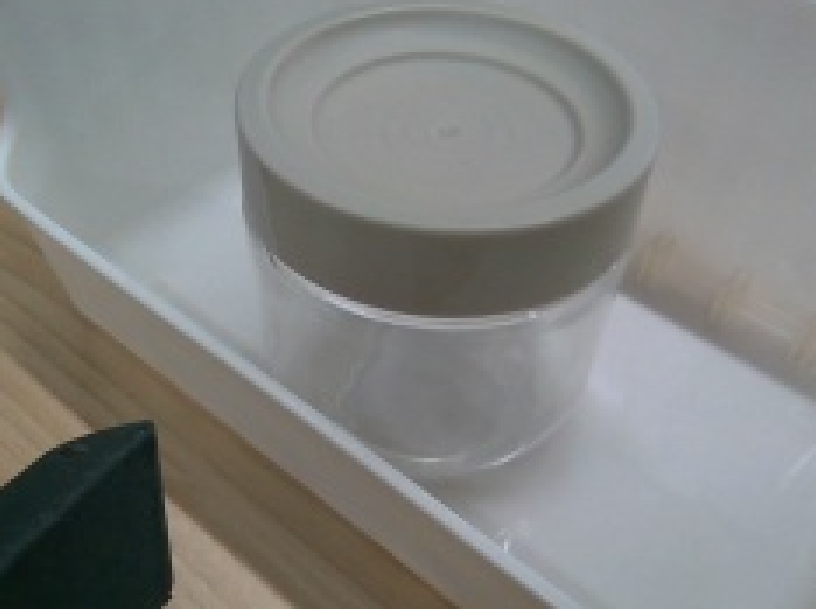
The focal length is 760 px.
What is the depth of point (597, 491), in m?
0.195
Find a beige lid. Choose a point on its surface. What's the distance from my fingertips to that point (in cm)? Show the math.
Where the fingertips would meet: pixel (493, 456), depth ≈ 11.2 cm
Beige lid: pixel (453, 127), depth ≈ 14.7 cm
Forward = object depth - fingertip depth = 14.7 - 11.2 = 3.5 cm
Right of the fingertips ≈ -0.5 cm
Down from the fingertips ≈ -6.2 cm
Distance = √(forward² + right² + down²) = √(3.5² + (-0.5)² + (-6.2)²) = 7.1 cm
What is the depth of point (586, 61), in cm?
15.5
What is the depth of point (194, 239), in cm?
24.4
